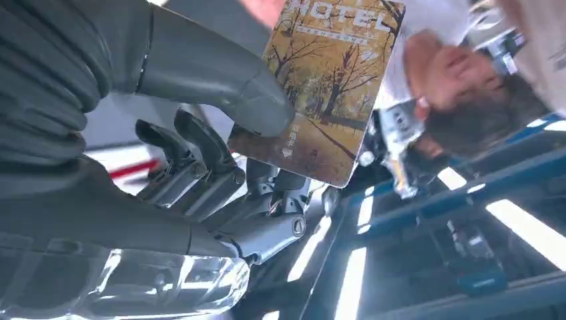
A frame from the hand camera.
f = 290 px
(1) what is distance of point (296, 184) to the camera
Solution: 13.2 centimeters
